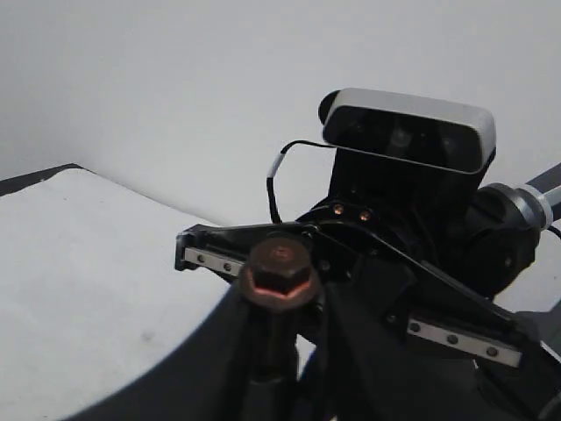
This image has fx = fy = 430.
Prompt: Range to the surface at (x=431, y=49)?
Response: roughly 530 millimeters

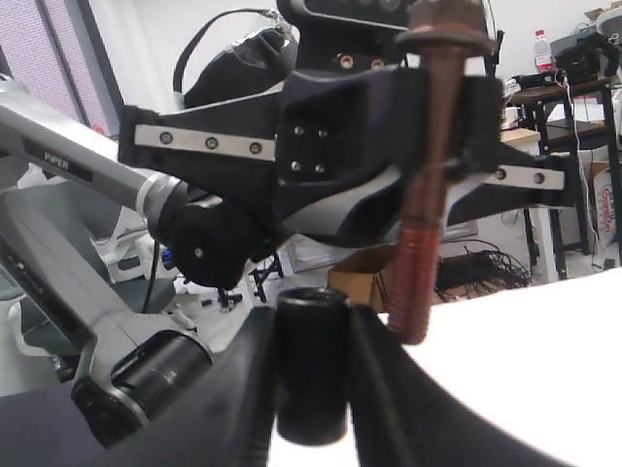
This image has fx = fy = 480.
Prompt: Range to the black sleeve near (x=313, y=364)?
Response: roughly 105 millimeters

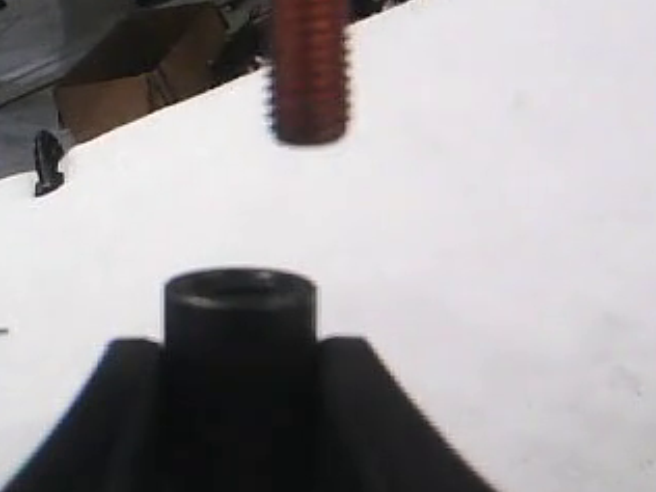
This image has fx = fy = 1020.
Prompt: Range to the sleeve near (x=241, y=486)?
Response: roughly 109 millimeters

